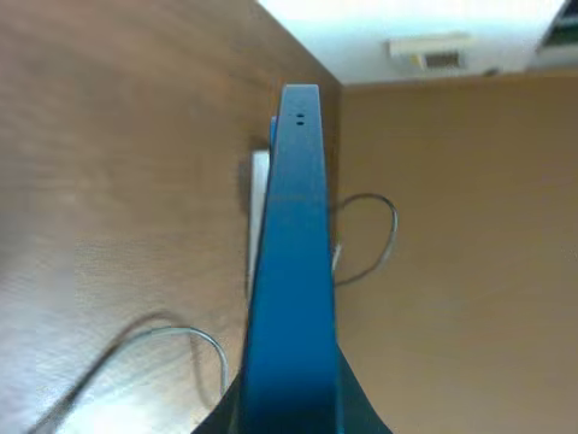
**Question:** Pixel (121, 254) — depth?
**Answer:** ~31.9 centimetres

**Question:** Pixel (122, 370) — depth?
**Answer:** ~32.7 centimetres

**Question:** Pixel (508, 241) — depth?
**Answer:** ~72.9 centimetres

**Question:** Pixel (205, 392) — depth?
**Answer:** ~43.8 centimetres

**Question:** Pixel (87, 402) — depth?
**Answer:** ~29.7 centimetres

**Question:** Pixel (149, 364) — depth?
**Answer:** ~35.6 centimetres

